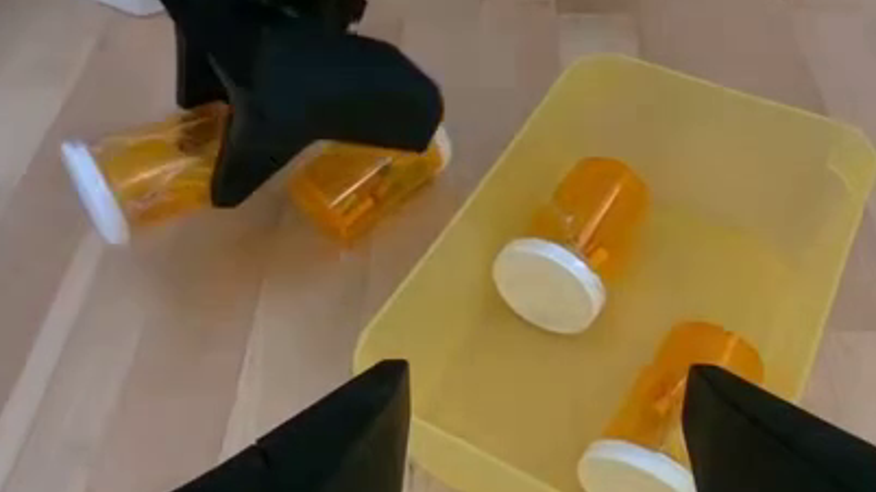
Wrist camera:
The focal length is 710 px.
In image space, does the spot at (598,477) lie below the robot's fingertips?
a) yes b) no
a
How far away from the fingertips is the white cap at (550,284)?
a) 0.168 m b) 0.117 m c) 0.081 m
a
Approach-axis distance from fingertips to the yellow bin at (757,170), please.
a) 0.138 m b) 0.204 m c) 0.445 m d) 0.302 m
b
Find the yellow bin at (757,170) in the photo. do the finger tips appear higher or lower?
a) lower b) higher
a
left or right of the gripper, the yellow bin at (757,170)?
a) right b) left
a
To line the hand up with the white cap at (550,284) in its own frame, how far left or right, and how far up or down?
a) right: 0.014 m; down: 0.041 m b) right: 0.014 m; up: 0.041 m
a
